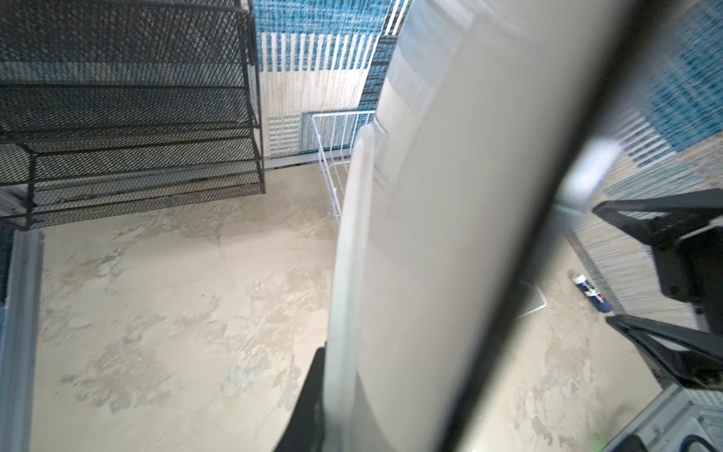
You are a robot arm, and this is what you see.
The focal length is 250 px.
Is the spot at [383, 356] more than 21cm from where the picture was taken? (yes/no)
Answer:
Yes.
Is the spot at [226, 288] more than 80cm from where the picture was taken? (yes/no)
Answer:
No.
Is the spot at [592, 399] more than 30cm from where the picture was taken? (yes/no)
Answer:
Yes.
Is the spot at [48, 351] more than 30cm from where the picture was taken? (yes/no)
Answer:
Yes.
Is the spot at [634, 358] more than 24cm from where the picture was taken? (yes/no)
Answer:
Yes.
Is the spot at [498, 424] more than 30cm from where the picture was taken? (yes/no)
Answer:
Yes.
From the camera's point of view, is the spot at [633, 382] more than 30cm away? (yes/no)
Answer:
Yes.
